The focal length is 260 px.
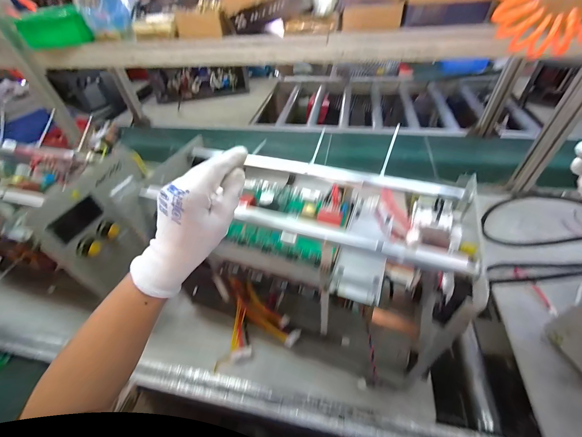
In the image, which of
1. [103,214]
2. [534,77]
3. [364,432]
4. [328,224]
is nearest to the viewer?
[328,224]

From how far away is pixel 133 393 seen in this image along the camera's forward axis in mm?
504

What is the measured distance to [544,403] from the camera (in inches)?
16.85

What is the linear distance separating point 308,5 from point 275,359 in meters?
0.787

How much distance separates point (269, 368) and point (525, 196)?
33.32 inches

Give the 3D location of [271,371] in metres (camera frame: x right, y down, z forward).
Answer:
(-0.037, 0.288, 0.496)

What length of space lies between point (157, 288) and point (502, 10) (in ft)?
2.326

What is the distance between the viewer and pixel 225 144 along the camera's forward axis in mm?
1010

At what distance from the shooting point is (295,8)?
625 mm

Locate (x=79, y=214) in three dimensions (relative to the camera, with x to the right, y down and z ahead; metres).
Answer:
(-0.407, -0.007, 0.507)

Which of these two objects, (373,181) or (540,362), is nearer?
(373,181)

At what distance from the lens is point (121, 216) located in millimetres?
500

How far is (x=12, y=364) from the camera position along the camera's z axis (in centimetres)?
55.6

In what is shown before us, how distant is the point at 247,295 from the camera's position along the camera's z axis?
530 mm

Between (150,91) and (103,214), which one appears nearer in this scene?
(103,214)

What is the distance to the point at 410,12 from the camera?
592 mm

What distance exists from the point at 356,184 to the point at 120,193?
429mm

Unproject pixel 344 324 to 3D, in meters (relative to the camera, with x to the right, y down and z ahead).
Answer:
(0.101, 0.198, 0.493)

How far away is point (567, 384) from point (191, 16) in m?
1.162

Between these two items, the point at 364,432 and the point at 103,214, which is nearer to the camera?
the point at 364,432

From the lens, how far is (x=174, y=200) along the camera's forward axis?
0.244 metres

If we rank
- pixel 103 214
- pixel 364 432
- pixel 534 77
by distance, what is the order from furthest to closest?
pixel 534 77
pixel 103 214
pixel 364 432

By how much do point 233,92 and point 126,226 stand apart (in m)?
1.279
